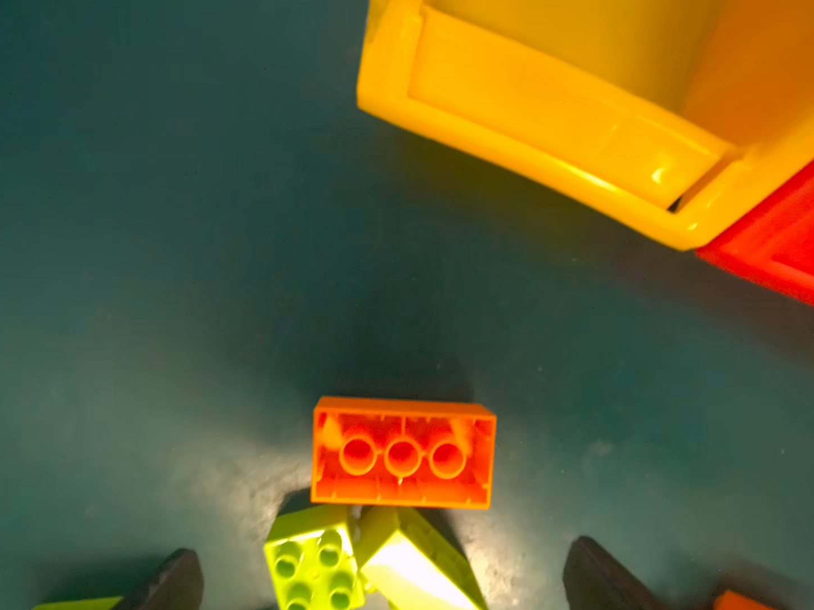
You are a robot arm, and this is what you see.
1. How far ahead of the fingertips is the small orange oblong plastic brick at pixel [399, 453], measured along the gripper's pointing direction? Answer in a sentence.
The along-axis distance from the fingertips to the small orange oblong plastic brick at pixel [399, 453] works out to 4.4 centimetres.
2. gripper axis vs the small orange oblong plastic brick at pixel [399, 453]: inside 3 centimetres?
yes
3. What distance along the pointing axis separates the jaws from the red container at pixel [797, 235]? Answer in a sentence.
Depth-wise, along the approach, the red container at pixel [797, 235] lies in front of the fingers by 4.5 centimetres.
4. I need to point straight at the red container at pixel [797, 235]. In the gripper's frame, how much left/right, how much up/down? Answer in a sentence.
To line the gripper up with the red container at pixel [797, 235] in its own frame, it should move 12.0 centimetres right and 6.5 centimetres up.
